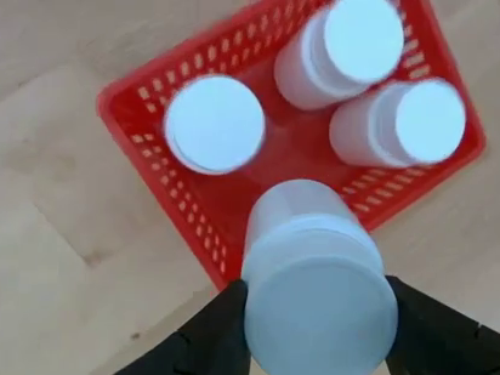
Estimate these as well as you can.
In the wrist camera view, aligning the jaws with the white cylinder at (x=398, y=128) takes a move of 43 mm to the right and 36 mm up.
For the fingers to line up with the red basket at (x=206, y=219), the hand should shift 44 mm to the left.
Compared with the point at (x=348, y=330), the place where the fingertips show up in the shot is higher.
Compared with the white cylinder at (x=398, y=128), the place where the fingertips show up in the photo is lower.
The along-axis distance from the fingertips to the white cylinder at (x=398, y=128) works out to 75 mm.
